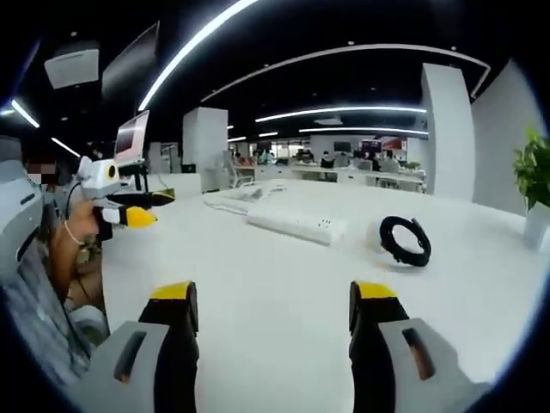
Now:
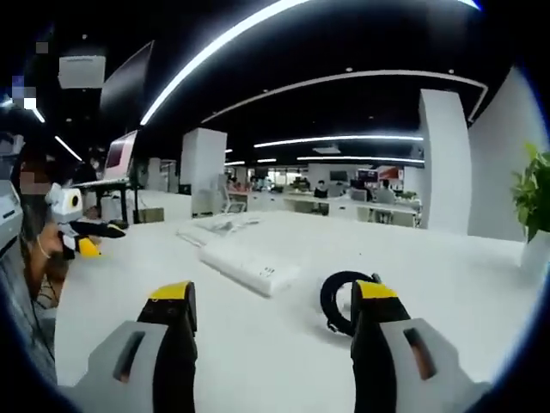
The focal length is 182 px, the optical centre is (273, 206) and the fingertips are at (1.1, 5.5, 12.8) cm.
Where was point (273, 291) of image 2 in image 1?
[333, 239]
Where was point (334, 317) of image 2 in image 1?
[399, 252]
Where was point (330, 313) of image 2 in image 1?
[392, 248]
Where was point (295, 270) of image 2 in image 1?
[343, 223]
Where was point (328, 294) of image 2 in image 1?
[389, 233]
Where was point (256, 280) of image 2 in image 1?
[315, 232]
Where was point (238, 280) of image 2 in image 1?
[295, 234]
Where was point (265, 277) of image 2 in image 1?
[324, 228]
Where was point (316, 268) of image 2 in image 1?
[360, 220]
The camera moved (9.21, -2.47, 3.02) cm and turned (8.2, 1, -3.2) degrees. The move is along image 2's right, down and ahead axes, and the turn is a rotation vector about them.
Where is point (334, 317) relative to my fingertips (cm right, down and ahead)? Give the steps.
Same point in image 1: (399, 252)
Lens distortion: too large to triangulate
Depth ≈ 16.1 cm
Right of the camera ≈ 6.6 cm
Down from the camera ≈ 11.9 cm
From the fingertips = (right, down, depth) − fingertips = (6.6, 11.9, 16.1) − (1.1, 5.5, 12.8) = (5.5, 6.4, 3.3) cm
If I closed now, would that point be between the fingertips? no
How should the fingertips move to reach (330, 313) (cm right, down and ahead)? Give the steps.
Same point in image 1: (392, 248)
Lens distortion: too large to triangulate
Depth ≈ 16.6 cm
Right of the camera ≈ 6.2 cm
Down from the camera ≈ 11.6 cm
From the fingertips = (right, down, depth) − fingertips = (6.2, 11.6, 16.6) − (1.1, 5.5, 12.8) = (5.1, 6.1, 3.8) cm
If I closed now, would that point be between the fingertips? no
